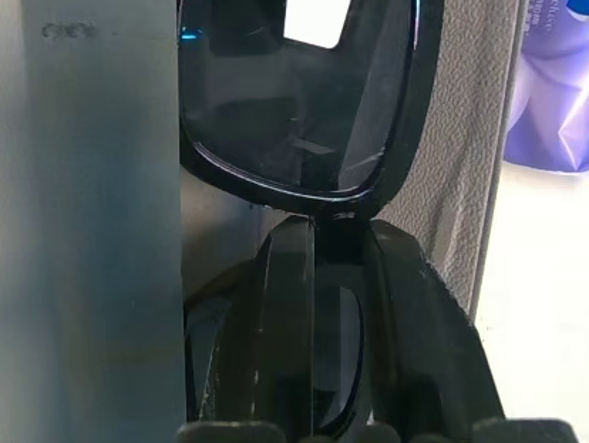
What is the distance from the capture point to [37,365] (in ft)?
0.404

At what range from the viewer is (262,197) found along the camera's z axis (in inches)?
4.66

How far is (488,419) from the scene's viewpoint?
72mm

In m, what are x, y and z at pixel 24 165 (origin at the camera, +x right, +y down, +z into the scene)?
(-0.053, -0.011, 0.107)

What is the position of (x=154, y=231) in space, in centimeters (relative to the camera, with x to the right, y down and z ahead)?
(-2.6, 0.2, 10.4)

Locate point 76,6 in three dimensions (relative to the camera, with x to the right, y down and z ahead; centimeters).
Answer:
(-3.5, -3.4, 8.6)

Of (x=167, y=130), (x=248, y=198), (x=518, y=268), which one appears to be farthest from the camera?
(x=518, y=268)

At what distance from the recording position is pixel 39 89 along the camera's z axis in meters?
0.091

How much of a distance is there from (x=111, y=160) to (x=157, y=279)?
0.081 feet

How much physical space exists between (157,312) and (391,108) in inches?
2.42

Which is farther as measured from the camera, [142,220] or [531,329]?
[531,329]

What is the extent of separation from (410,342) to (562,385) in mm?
321

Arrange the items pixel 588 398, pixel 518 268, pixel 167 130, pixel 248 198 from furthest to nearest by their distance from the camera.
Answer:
1. pixel 588 398
2. pixel 518 268
3. pixel 248 198
4. pixel 167 130

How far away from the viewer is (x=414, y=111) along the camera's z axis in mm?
112

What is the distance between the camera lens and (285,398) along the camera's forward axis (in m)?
0.076

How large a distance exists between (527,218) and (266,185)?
175 millimetres

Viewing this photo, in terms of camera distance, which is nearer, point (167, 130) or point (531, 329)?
point (167, 130)

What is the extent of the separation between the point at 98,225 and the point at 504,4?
89 mm

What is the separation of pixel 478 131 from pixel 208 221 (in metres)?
0.067

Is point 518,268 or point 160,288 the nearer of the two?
point 160,288

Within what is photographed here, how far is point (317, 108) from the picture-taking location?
114mm

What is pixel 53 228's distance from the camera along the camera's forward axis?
0.101 metres

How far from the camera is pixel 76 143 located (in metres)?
0.094
